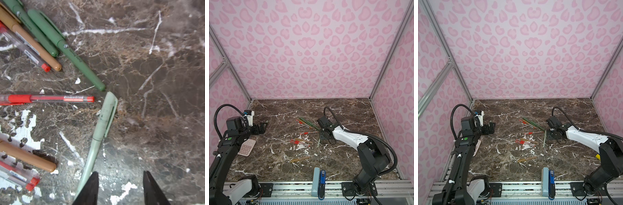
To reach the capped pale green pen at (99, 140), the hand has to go left.
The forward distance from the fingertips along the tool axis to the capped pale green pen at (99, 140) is 4.9 cm.
